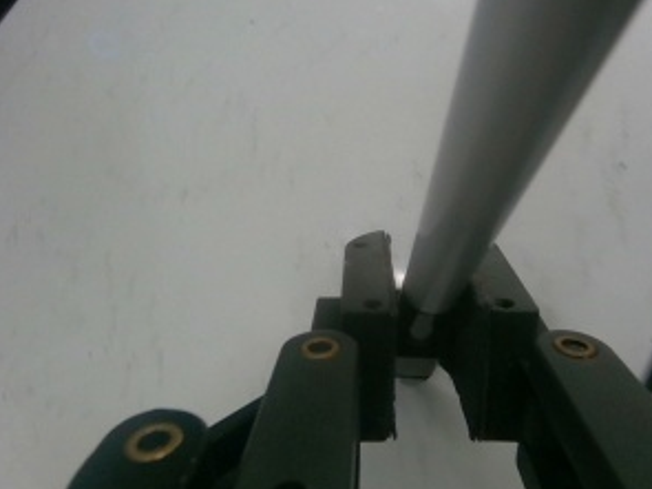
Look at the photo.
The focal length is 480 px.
What distance separates the spot at pixel (423,359) from the spot at pixel (246,164)? Use inches. Round it. Number only.
4
Guess how far the spot at pixel (414,394) is from the lens. Use inches. Round it. Number only.
4
Work out how far the spot at pixel (454,275) is from the camera's viewpoint. Use inches. Round it. Number only.
3
What's the range from the camera to the spot at pixel (246,164)? Use inches. Round it. Number only.
7
How far into the scene is the spot at pixel (20,222), counting from the camera? Use inches. Round it. Number only.
9
Could you estimate how far the spot at pixel (372,370) is from the camera? Use inches. Round it. Number only.
3
